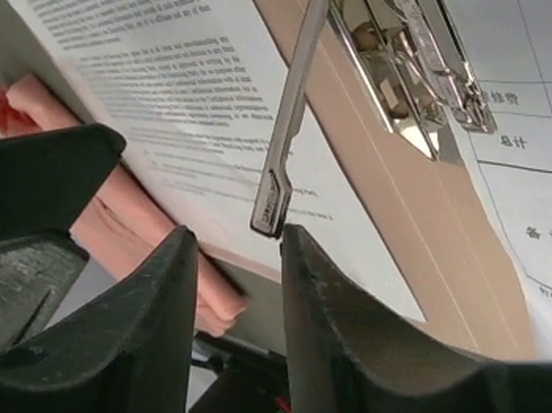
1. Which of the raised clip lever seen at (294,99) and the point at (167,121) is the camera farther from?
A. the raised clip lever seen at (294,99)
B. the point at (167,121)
B
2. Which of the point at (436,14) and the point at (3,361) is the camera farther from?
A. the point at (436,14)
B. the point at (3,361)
A
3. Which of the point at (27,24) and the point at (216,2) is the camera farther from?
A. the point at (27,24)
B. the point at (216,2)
A
